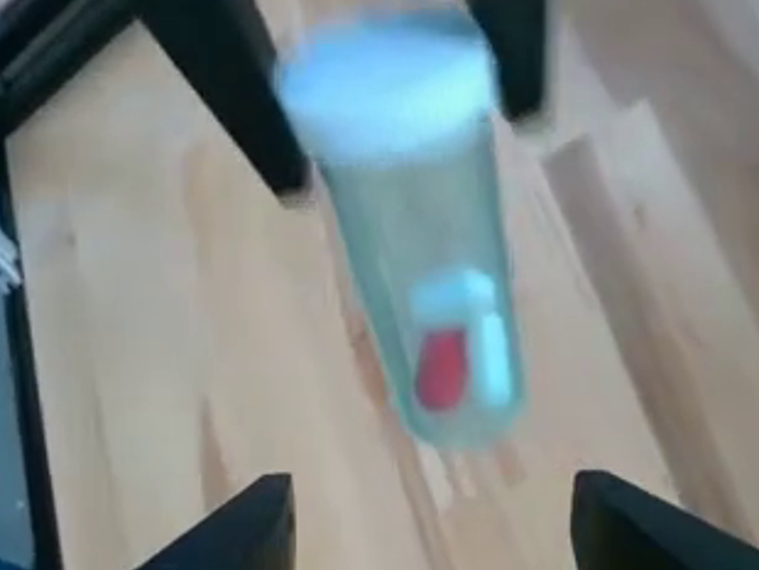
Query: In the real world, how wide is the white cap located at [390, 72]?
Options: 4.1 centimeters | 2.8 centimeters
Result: 2.8 centimeters
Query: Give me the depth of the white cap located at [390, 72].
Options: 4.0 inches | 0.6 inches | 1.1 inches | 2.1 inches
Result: 4.0 inches
